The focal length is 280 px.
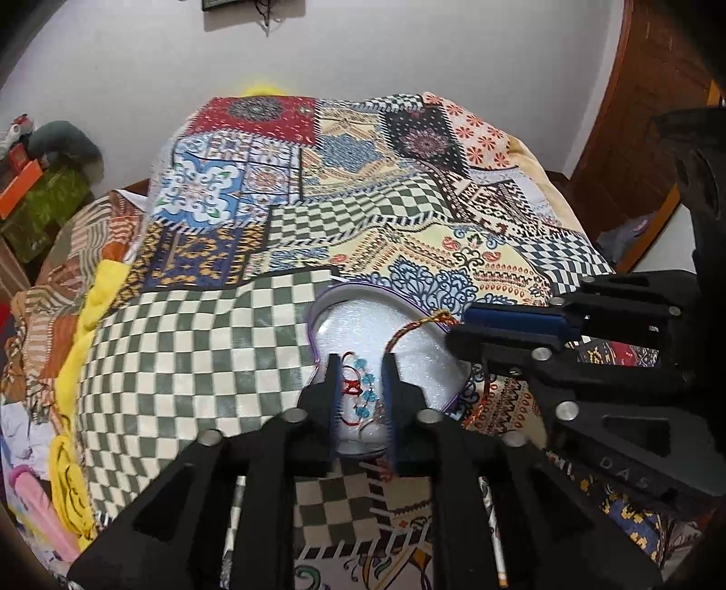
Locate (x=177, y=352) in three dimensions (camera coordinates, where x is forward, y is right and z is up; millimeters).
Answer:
(156, -128, -41)

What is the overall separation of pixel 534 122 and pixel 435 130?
55.33 inches

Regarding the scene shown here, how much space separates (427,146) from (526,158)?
237 millimetres

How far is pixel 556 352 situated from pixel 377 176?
357 millimetres

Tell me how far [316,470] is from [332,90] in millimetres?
1352

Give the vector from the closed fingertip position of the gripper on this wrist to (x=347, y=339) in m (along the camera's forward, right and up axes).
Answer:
(0.035, -0.010, 0.007)

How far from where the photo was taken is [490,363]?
10.1cm

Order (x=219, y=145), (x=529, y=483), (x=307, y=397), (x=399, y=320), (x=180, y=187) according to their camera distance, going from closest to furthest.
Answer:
(x=529, y=483)
(x=307, y=397)
(x=399, y=320)
(x=180, y=187)
(x=219, y=145)

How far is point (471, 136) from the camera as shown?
1.621 feet

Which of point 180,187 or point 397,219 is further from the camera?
point 180,187

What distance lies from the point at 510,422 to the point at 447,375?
5.0 centimetres

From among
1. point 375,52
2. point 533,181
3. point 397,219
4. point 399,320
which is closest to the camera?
point 399,320

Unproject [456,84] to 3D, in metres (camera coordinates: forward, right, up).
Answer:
(1.061, 0.463, 1.050)

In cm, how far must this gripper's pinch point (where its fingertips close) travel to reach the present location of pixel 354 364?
2.8

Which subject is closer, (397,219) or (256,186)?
(397,219)

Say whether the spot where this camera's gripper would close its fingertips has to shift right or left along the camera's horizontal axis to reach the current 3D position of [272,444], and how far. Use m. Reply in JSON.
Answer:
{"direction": "left", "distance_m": 0.025}

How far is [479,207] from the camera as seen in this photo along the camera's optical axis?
33.1 cm

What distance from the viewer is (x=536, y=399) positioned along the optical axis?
0.245ft

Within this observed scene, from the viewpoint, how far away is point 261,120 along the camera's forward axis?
0.413m

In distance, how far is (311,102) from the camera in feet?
1.599

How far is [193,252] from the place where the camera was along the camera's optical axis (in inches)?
9.37

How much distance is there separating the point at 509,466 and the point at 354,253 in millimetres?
193

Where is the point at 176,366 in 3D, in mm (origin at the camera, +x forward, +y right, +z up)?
(152, -126, -49)

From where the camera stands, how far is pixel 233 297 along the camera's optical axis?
193mm

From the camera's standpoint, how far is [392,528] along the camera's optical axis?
11.7cm

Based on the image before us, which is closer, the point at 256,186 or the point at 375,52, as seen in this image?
the point at 256,186

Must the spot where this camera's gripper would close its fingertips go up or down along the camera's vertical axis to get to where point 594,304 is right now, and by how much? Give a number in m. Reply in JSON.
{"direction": "up", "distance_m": 0.030}
